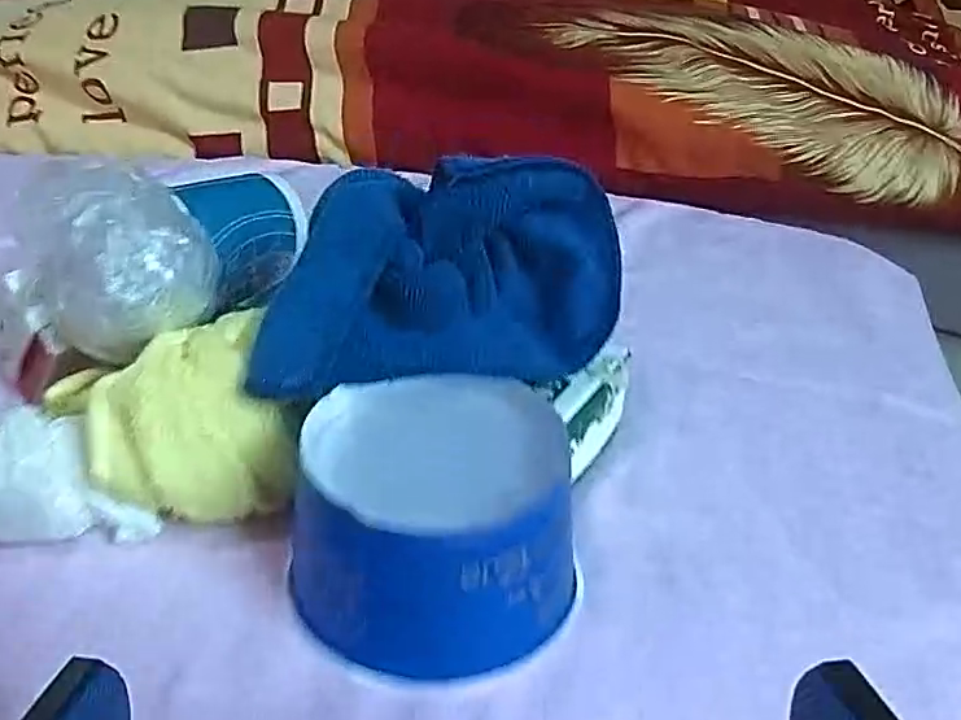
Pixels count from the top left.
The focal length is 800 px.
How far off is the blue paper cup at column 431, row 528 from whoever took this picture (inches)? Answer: 6.8 inches, roughly.
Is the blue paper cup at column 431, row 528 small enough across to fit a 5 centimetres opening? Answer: No
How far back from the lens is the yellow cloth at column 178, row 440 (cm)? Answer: Somewhere near 21.3 centimetres.
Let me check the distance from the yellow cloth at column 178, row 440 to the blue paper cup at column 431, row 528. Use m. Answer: About 0.085 metres apart.
